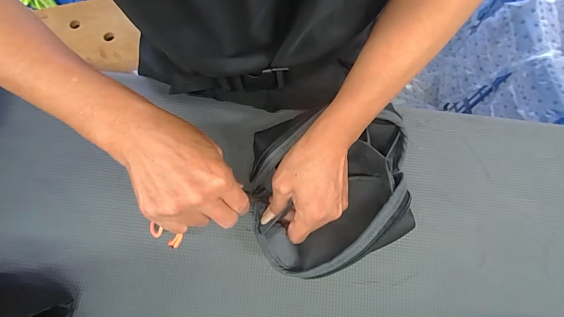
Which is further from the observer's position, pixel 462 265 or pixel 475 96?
pixel 475 96

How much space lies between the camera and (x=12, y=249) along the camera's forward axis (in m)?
0.349

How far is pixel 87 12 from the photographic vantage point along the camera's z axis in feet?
2.375

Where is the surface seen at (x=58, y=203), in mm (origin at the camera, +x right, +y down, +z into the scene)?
(-261, 53, 362)

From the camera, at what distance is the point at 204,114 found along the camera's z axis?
39.1 centimetres

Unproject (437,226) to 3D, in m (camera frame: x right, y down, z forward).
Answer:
(0.181, 0.079, 0.362)

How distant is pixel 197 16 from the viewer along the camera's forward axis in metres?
0.227

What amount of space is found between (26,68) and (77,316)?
0.801 feet

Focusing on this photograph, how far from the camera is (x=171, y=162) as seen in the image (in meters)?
0.228

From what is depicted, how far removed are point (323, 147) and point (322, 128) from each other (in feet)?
0.055

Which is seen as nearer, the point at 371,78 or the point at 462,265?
the point at 371,78

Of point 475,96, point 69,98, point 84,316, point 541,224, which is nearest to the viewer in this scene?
point 69,98

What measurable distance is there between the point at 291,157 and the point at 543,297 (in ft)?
1.018

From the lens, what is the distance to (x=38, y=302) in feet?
0.930

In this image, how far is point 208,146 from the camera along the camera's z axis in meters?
0.241

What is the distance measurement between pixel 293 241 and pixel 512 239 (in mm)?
253

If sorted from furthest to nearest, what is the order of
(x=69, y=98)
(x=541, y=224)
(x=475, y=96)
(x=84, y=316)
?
(x=475, y=96), (x=541, y=224), (x=84, y=316), (x=69, y=98)

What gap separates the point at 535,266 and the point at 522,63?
0.728 metres

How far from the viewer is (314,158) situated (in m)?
0.271

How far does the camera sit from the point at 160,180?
228mm

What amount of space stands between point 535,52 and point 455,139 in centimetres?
67.5

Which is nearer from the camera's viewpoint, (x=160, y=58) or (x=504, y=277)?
(x=504, y=277)

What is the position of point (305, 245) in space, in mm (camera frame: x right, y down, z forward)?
(23, 85, 305)
